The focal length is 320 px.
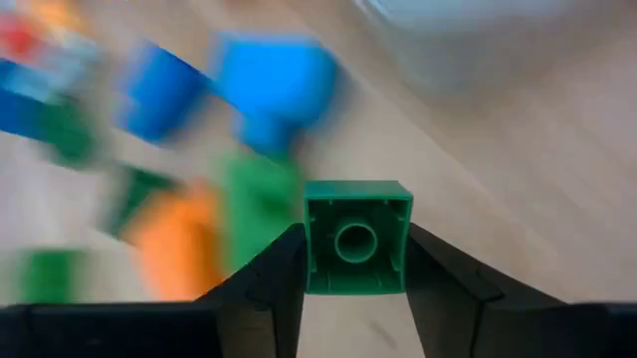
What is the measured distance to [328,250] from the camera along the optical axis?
0.351 feet

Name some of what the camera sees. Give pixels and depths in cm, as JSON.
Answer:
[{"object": "green brick", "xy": [357, 237], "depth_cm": 10.7}]

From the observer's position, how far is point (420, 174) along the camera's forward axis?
0.527ft

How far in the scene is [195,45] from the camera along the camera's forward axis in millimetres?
236

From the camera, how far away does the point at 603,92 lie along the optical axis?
0.447ft

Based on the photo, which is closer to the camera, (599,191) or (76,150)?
(599,191)

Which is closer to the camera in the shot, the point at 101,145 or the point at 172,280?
the point at 172,280

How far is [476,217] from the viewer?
5.82 inches

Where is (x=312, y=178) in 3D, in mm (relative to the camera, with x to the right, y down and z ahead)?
(-5, -1, 183)

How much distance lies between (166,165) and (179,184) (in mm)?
20

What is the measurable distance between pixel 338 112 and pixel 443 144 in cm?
5.9

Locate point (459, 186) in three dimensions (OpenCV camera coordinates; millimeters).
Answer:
(66, 3, 153)

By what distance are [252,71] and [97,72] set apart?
7.60 inches

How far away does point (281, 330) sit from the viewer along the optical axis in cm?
6.5

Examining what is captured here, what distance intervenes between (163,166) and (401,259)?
0.634 feet

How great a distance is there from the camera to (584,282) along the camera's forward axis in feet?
0.422

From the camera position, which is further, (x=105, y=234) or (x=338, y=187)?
(x=105, y=234)

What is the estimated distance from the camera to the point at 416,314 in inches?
3.45
